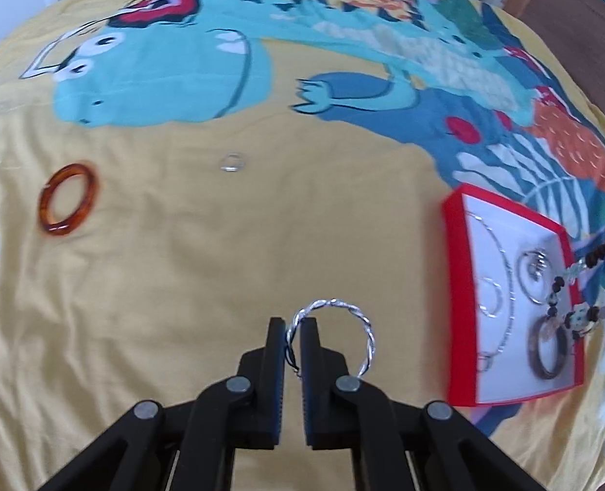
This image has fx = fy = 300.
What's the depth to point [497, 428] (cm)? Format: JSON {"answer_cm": 19.7}
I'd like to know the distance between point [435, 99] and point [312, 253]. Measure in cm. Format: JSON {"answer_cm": 32.3}
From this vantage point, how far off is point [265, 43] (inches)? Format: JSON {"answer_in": 14.4}
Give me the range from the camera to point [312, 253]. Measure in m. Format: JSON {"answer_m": 0.243}
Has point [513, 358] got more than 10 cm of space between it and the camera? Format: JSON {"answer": true}
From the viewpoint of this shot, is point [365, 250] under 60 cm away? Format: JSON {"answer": true}
